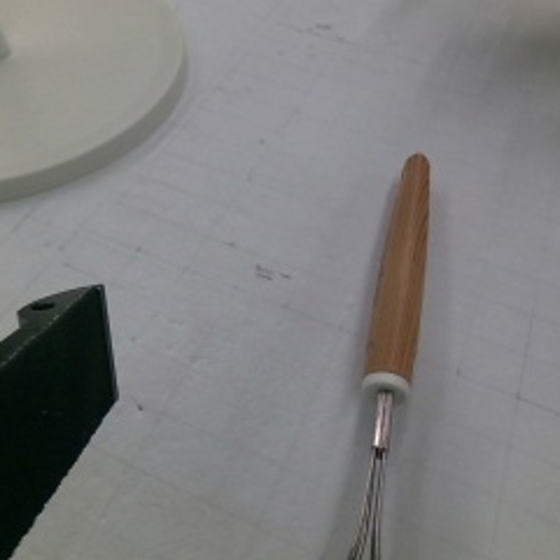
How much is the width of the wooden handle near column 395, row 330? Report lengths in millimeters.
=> 17 millimeters
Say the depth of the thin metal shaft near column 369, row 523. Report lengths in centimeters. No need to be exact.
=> 17 centimeters
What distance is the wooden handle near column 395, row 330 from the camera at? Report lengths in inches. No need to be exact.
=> 7 inches
